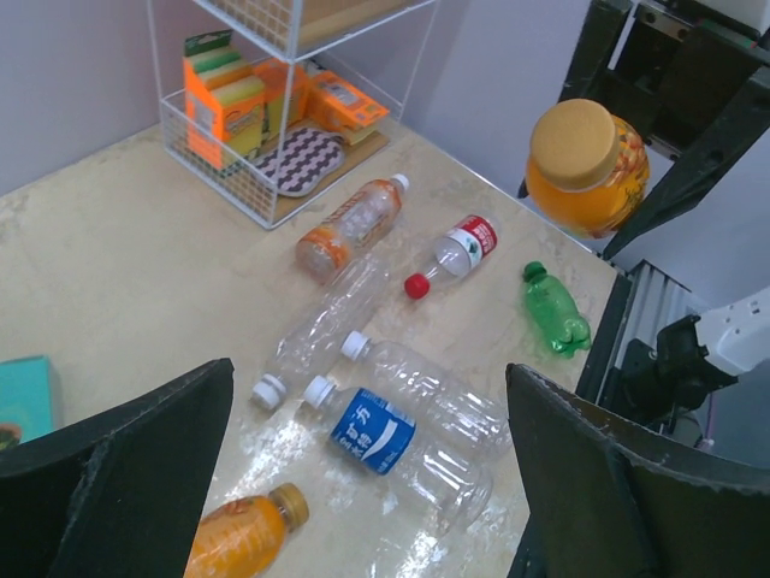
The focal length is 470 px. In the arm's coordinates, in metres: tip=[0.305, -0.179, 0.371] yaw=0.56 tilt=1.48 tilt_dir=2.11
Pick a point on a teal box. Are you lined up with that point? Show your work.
Teal box: at (28, 379)
Spot straight below the gripper: (280, 538)
Error right in the picture ≈ -0.231 m
Error up in the picture ≈ 0.110 m
Picture right, in the arm's axes = (cos(yaw), sin(yaw)) = (cos(0.56), sin(0.56)) = (0.847, 0.531)
Picture up, in the arm's axes = (-sin(yaw), cos(yaw)) = (-0.531, 0.847)
Move = error right · picture right + error up · picture up = -0.231 · (0.847, 0.531) + 0.110 · (-0.531, 0.847) = (-0.254, -0.029) m
Goal = tip + move = (0.305, -0.179) + (-0.254, -0.029) = (0.051, -0.208) m
Distance to move = √((-0.254)² + (-0.029)²) = 0.256 m
Lined up (within 0.02 m)? 0.256 ≥ 0.02, so no
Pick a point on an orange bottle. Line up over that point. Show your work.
Orange bottle: at (586, 165)
Spot straight below the gripper: (280, 538)
Error right in the picture ≈ 0.099 m
Error up in the picture ≈ 0.110 m
Picture right, in the arm's axes = (cos(yaw), sin(yaw)) = (cos(0.56), sin(0.56)) = (0.847, 0.531)
Picture up, in the arm's axes = (-sin(yaw), cos(yaw)) = (-0.531, 0.847)
Move = error right · picture right + error up · picture up = 0.099 · (0.847, 0.531) + 0.110 · (-0.531, 0.847) = (0.025, 0.146) m
Goal = tip + move = (0.305, -0.179) + (0.025, 0.146) = (0.330, -0.033) m
Distance to move = √(0.025² + 0.146²) = 0.148 m
Already lined up (within 0.02 m)? 0.148 ≥ 0.02, so no
